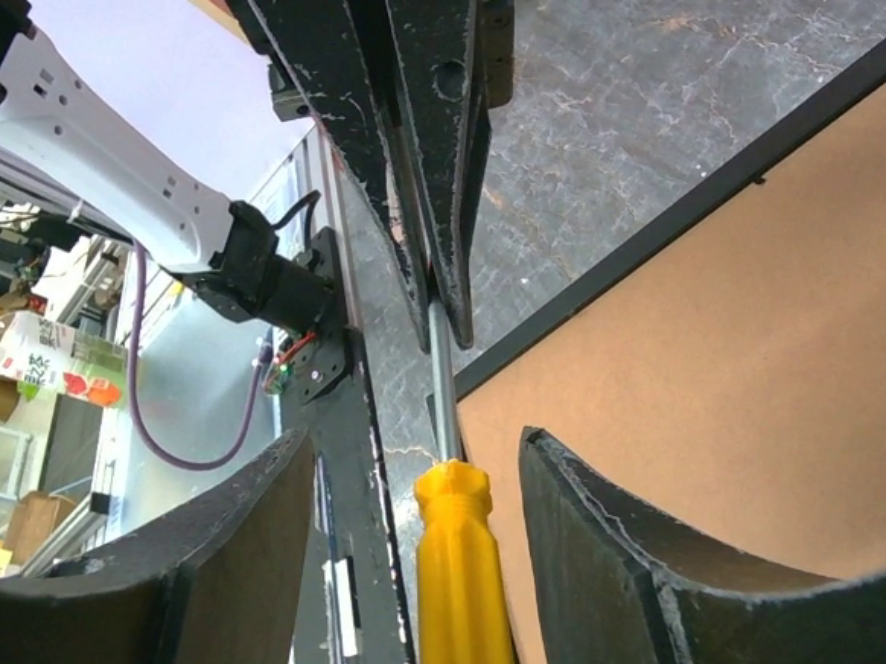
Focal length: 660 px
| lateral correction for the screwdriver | Right by 0.9 cm. |
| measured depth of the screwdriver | 10.6 cm. |
